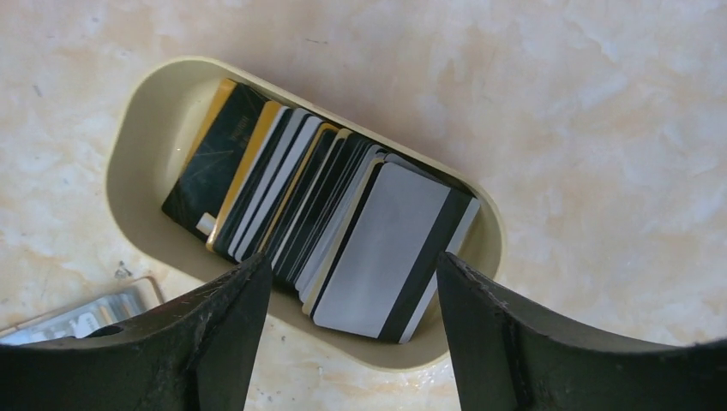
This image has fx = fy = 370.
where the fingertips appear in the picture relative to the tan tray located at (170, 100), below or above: below
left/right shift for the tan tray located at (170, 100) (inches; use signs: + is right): -3.8
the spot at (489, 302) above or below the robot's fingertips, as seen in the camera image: below
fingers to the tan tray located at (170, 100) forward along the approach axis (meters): 0.087
